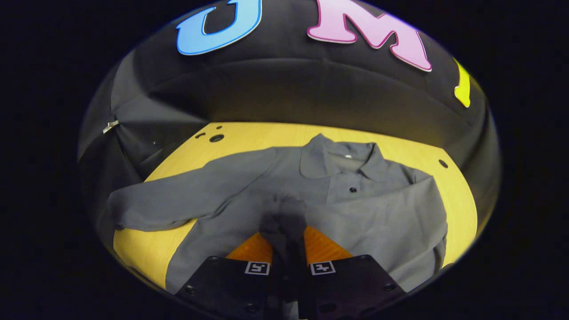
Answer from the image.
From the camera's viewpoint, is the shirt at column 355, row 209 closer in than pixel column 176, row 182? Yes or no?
Yes.
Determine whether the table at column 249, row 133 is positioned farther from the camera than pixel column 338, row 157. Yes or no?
Yes.
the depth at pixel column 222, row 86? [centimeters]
The depth is 35.3 centimetres.
